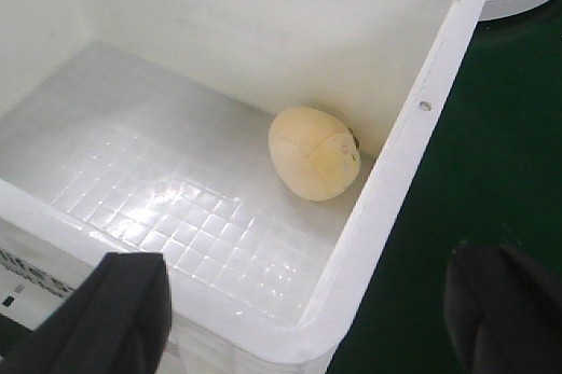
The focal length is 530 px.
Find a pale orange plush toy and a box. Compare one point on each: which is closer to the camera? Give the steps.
Pale orange plush toy: at (315, 156), depth ≈ 40.6 cm
Box: at (142, 36), depth ≈ 51.1 cm
Comparison: 40.6 < 51.1
Closer: pale orange plush toy
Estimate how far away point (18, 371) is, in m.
0.074
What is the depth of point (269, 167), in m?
0.465
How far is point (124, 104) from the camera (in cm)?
49.7
